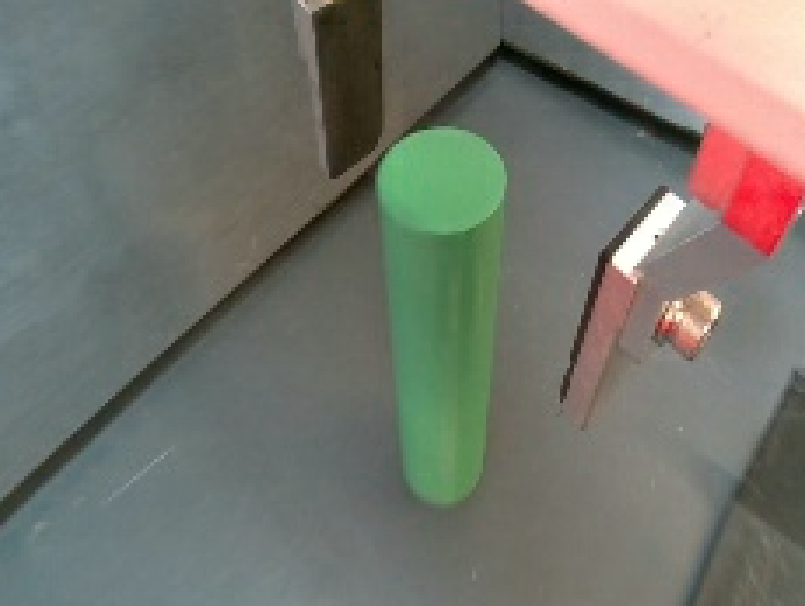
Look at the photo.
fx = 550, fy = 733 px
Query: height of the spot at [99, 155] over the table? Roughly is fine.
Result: 2 in.
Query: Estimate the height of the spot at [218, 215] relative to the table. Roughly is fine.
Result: 1 in.
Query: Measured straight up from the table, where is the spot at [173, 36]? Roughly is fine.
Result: 3 in.
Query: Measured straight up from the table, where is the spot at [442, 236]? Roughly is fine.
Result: 4 in.
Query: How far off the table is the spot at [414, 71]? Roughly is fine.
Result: 1 in.
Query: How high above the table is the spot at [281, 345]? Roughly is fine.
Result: 0 in.
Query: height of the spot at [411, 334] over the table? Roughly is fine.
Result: 3 in.
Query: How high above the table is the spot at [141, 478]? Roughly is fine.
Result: 0 in.
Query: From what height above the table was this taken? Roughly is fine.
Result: 7 in.
